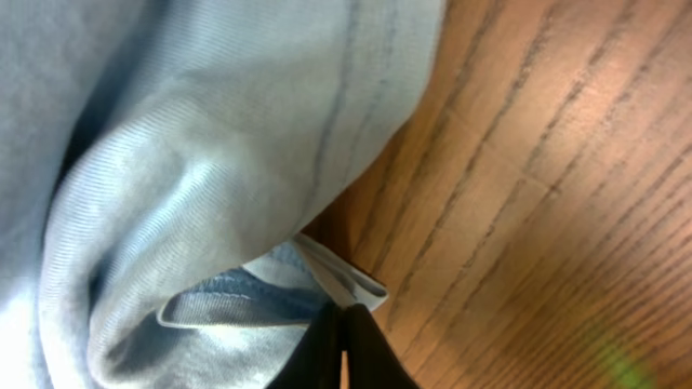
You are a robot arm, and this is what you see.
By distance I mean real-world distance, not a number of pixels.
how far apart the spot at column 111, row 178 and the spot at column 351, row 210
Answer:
0.06 m
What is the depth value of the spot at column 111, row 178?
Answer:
0.07 m
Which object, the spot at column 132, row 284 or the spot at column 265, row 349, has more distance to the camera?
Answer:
The spot at column 265, row 349
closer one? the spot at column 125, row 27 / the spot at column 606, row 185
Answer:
The spot at column 125, row 27
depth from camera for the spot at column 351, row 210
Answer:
0.10 m
